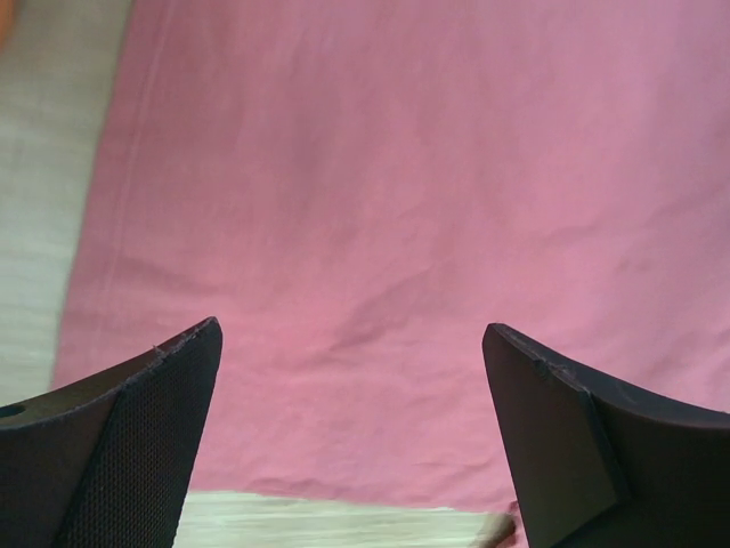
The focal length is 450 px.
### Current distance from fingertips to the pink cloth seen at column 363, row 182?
5.6 inches

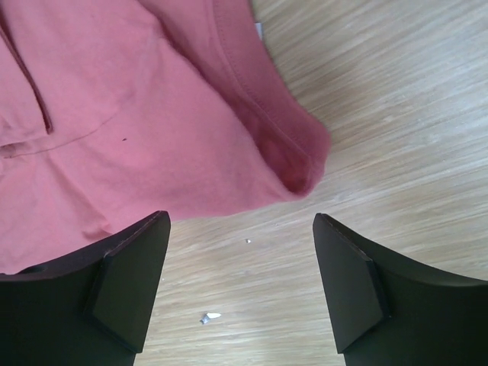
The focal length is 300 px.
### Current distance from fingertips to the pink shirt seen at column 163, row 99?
4.6 inches

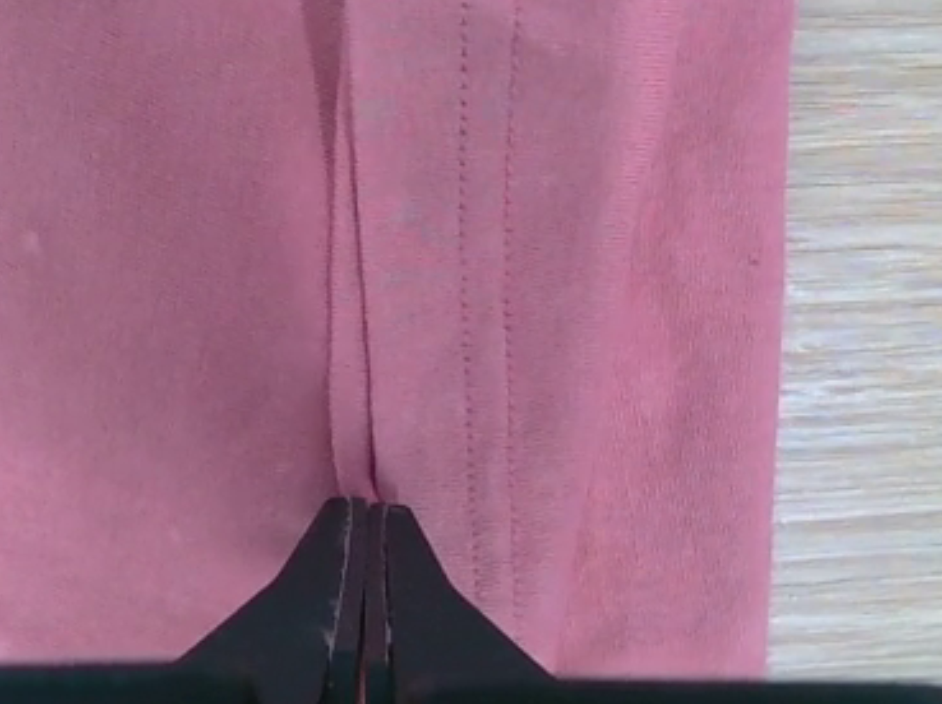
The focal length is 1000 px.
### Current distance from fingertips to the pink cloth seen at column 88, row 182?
2.6 inches

